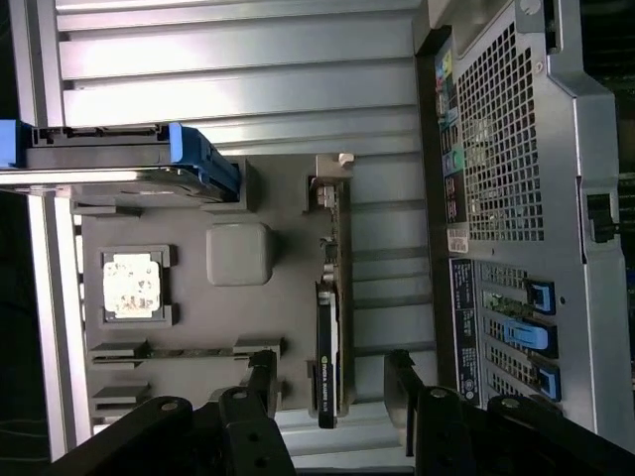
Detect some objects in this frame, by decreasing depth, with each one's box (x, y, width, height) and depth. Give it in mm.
1. silver CPU chip: [103, 253, 59, 66], 301 mm
2. silver metal computer case: [414, 0, 221, 450], 199 mm

